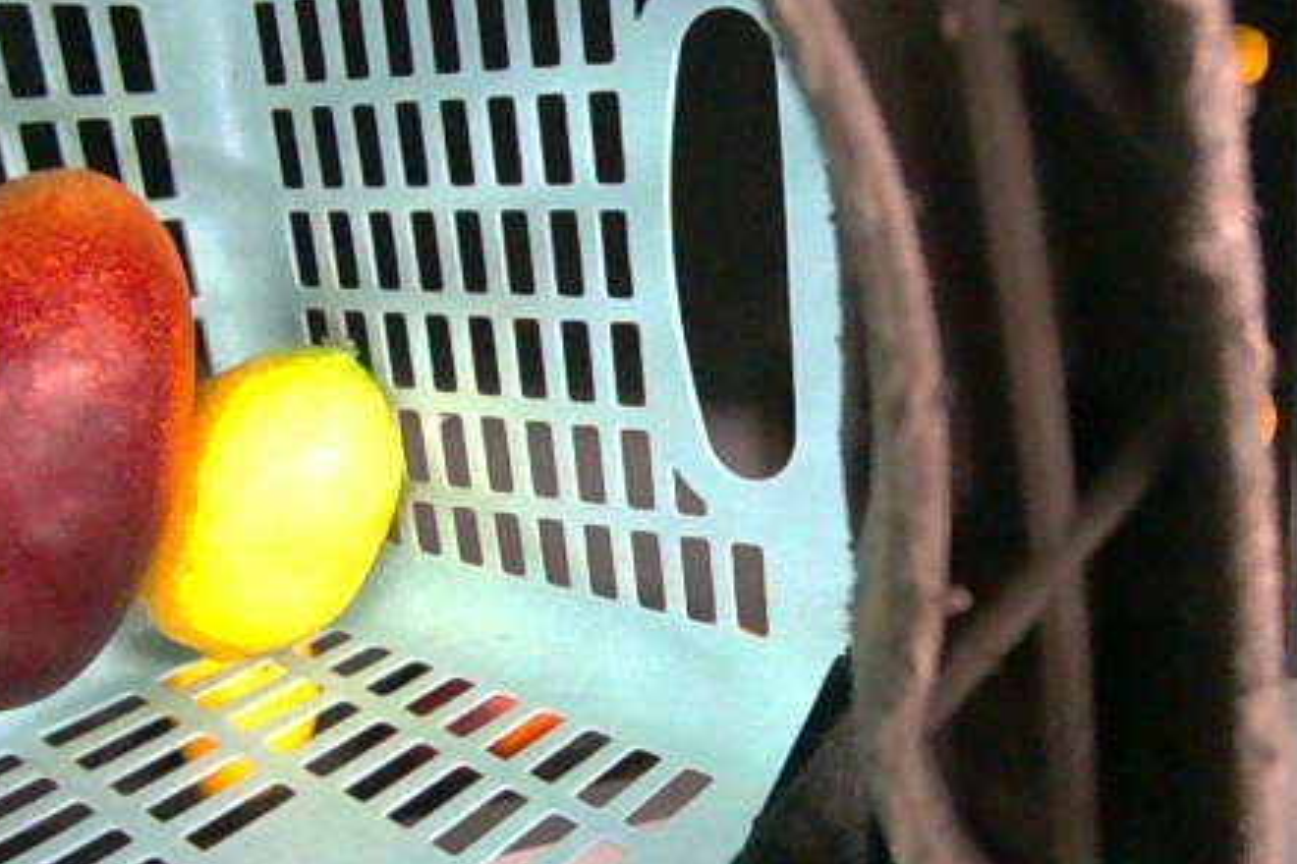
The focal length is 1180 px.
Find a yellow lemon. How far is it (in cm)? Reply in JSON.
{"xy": [284, 490], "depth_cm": 28.8}
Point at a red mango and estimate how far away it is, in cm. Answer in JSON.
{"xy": [16, 434], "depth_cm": 21.8}
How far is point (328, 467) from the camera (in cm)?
29.4
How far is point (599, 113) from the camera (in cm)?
26.4
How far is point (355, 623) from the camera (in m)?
0.318
